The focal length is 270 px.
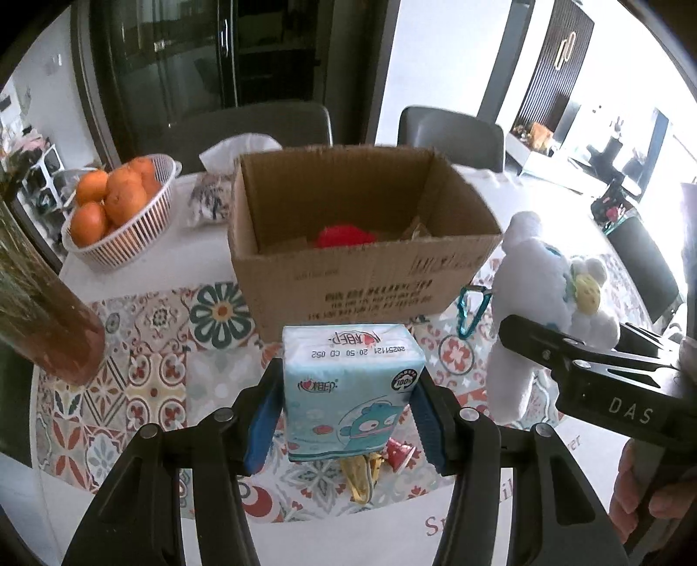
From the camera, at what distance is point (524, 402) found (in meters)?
0.120

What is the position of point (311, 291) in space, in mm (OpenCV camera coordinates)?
(-28, -4, 216)

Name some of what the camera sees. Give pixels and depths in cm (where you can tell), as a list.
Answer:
- blue carabiner (472, 311)
- tissue pack (351, 392): 9.3 cm
- cardboard box (362, 261): 19.6 cm

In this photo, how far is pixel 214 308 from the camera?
1.022ft

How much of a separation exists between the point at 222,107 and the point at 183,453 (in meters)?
1.503

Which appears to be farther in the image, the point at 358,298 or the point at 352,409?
the point at 358,298

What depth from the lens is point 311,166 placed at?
10.53 inches

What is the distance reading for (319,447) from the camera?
117 mm

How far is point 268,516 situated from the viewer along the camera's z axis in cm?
19.3

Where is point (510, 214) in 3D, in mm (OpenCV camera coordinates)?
(365, -180, 492)

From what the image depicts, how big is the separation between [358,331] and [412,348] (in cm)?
2.2

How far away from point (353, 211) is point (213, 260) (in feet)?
0.685

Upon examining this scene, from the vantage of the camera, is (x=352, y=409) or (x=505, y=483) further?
(x=505, y=483)

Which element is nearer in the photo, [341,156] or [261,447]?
[261,447]

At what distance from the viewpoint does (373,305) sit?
0.267 meters

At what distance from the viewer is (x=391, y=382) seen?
0.094m

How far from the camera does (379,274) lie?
21.6 centimetres

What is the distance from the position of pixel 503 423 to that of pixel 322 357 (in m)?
0.123
